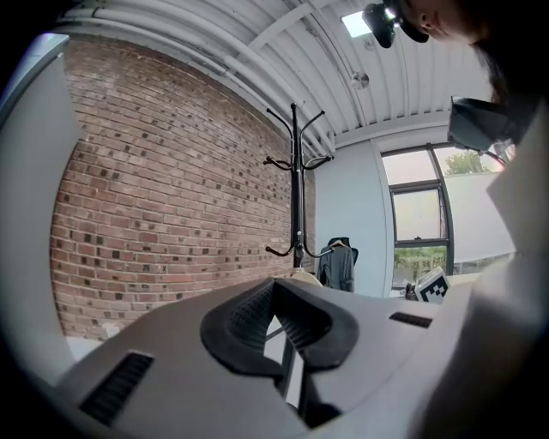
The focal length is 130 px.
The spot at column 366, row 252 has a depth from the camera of 156.2 cm.
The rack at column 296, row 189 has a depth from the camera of 46.8 cm.
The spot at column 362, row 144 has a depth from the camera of 180.8 cm.
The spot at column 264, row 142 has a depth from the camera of 130.9 cm.
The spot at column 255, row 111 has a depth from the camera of 122.1 cm.
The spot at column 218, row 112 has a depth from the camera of 87.7 cm.
